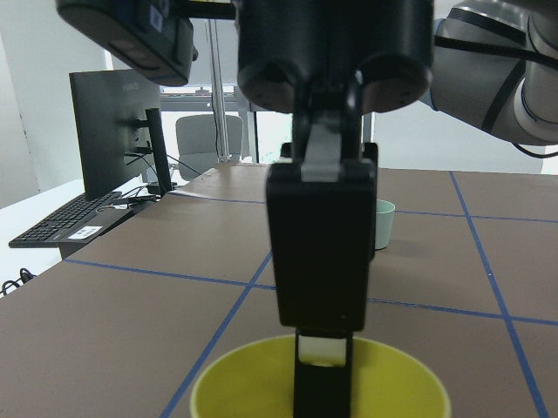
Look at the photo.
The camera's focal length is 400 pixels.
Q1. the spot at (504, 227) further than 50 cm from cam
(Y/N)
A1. Y

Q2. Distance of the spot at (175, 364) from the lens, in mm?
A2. ~524 mm

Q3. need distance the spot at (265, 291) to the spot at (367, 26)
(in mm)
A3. ~583 mm

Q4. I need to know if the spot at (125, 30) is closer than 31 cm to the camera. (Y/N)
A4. Y

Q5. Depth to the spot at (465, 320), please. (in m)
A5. ~0.598 m

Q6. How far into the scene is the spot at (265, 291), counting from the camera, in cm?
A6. ~68.2 cm

